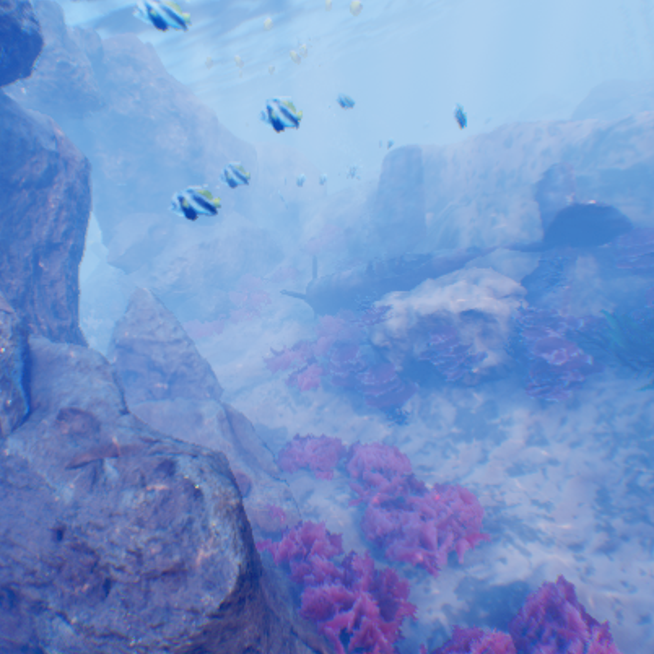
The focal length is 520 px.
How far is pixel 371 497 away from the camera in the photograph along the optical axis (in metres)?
10.3

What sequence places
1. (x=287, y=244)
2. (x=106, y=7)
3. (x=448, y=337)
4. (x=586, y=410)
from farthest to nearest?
1. (x=287, y=244)
2. (x=106, y=7)
3. (x=448, y=337)
4. (x=586, y=410)

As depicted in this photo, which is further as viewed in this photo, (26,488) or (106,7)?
(106,7)

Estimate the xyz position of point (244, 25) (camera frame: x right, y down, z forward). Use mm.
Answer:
(-4674, -17064, 27908)

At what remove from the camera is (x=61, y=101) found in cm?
1597

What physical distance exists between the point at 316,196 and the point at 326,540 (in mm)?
29086

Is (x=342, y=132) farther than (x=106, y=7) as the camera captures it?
Yes

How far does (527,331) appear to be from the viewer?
12.8 metres

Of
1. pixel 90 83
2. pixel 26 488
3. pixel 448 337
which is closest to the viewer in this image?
pixel 26 488

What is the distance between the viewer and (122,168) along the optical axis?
22.6m

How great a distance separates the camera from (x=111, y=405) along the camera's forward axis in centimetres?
853

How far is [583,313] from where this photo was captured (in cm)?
1344

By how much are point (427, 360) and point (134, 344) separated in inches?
322

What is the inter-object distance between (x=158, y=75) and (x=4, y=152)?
13.8 meters

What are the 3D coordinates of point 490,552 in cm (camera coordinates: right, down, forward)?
(257, 358, 898)

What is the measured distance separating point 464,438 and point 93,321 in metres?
21.2

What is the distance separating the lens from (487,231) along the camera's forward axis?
15.4 meters

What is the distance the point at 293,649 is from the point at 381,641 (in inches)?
45.2

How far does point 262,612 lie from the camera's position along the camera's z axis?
237 inches

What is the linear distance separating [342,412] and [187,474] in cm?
871

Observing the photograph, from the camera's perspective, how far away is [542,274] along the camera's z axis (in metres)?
13.9

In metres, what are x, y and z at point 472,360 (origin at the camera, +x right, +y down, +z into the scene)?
(3.52, 0.77, 13.39)

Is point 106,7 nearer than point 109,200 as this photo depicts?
Yes
